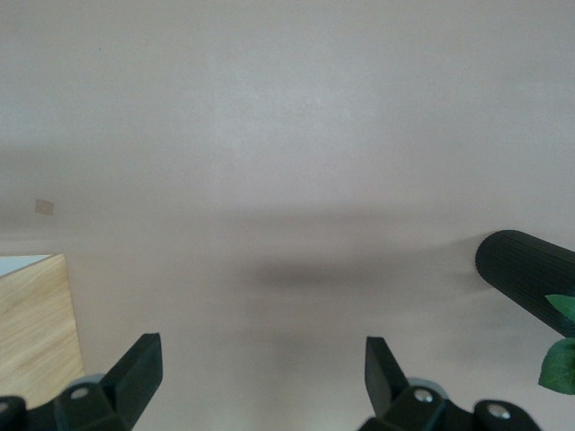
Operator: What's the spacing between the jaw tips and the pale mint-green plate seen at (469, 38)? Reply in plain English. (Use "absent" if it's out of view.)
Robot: absent
